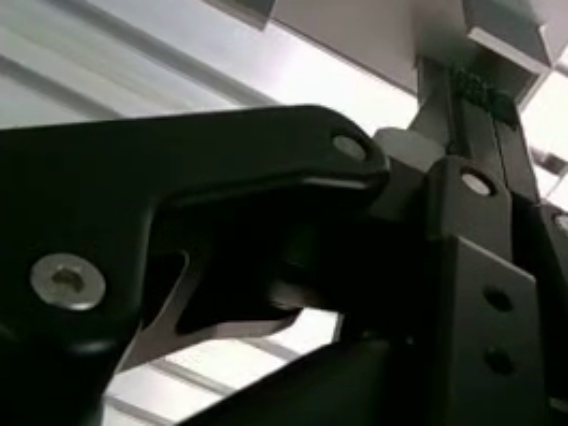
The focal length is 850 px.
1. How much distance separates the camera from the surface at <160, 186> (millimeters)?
About 95 mm.
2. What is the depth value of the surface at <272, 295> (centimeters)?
About 11.4 cm.
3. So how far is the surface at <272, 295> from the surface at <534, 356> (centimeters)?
About 3.8 cm.
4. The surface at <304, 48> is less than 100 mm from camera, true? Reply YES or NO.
NO.
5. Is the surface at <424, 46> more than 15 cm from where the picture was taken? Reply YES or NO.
YES.
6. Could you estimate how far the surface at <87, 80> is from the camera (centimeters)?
About 36.0 cm.
